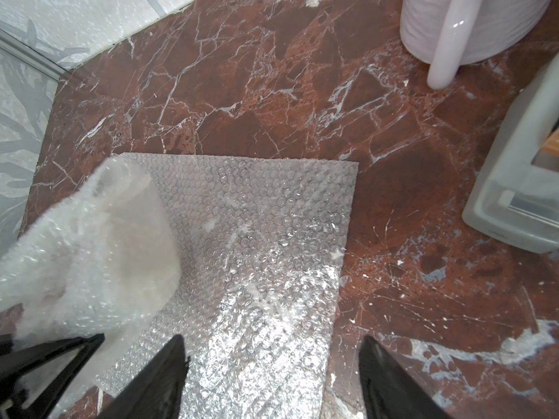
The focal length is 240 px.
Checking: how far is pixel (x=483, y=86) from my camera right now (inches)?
8.1 in.
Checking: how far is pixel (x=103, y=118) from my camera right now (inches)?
17.7 in.
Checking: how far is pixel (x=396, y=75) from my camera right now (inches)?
9.3 in.
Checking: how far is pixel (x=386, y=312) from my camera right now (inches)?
7.8 in.
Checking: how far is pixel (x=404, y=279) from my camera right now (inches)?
7.8 in.
